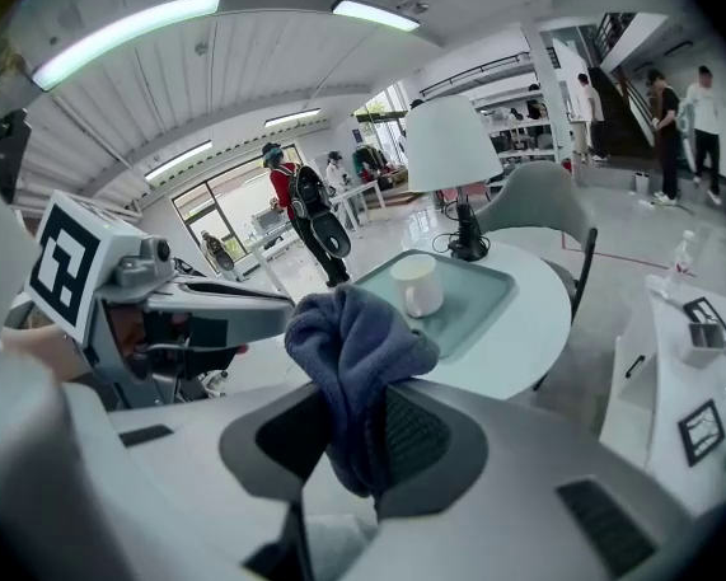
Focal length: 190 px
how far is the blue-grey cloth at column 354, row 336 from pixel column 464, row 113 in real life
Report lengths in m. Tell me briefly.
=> Looks like 0.421 meters.
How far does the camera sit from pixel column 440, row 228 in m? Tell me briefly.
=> Around 2.293 meters.
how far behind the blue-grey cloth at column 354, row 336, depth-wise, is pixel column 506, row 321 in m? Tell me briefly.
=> Close to 0.179 meters.
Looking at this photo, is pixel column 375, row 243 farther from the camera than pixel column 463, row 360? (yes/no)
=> yes
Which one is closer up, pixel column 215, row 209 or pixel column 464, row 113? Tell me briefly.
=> Should be pixel column 464, row 113.
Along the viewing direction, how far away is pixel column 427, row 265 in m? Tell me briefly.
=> Around 0.320 meters.
